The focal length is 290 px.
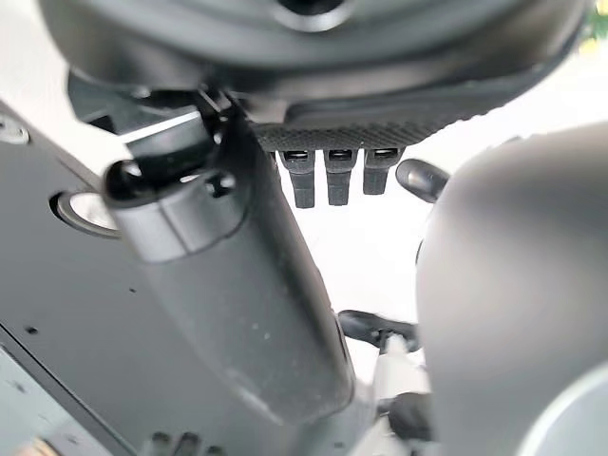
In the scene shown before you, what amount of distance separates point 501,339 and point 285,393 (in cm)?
6.1

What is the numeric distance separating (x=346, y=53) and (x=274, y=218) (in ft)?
0.118

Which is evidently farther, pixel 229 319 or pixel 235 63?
pixel 229 319

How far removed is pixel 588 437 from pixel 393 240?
58.9 cm

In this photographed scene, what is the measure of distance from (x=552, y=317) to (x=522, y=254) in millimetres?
14

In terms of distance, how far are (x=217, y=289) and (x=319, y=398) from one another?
2.36 inches

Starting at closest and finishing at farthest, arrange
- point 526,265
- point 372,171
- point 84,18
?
point 84,18 < point 526,265 < point 372,171

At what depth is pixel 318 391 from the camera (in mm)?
95

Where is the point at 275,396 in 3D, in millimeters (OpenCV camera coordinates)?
(-8, 49, 87)

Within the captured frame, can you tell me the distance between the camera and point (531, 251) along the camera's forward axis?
0.063m

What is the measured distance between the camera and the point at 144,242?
0.184 ft

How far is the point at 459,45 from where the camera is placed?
0.047m

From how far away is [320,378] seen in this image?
3.70 inches

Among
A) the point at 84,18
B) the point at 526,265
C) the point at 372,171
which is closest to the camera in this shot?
the point at 84,18

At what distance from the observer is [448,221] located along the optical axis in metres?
0.072

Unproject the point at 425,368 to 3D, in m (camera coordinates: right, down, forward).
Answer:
(0.029, 0.031, 0.067)

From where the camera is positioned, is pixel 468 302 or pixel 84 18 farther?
pixel 468 302

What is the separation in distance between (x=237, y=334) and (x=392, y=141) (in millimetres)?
69

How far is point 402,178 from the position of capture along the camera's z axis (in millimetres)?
600

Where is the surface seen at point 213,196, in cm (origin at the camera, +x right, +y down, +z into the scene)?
(-1.8, -0.8, 5.7)

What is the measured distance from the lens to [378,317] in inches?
25.68

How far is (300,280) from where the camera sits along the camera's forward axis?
0.261ft

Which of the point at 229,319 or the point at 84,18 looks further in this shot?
the point at 229,319
